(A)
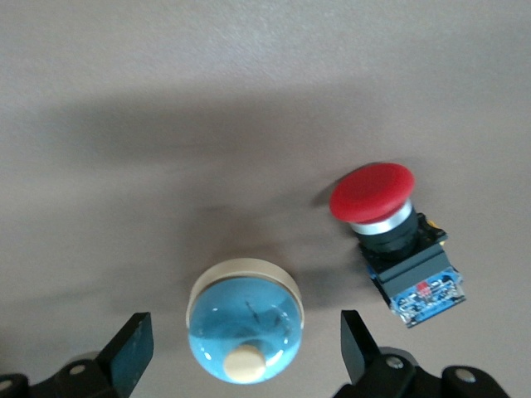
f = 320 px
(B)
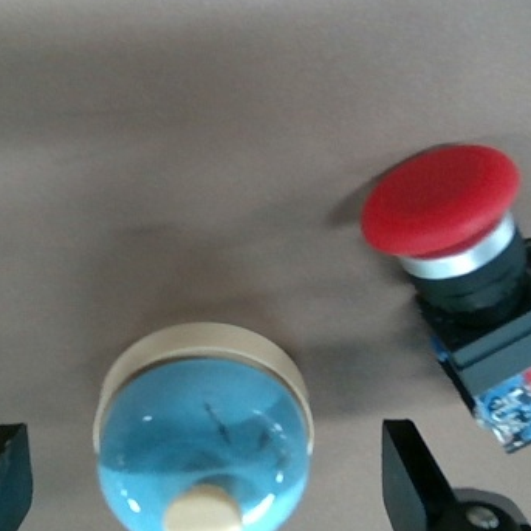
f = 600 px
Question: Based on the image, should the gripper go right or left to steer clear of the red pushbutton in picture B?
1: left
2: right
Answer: 1

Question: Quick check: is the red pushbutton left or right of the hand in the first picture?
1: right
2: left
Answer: 1

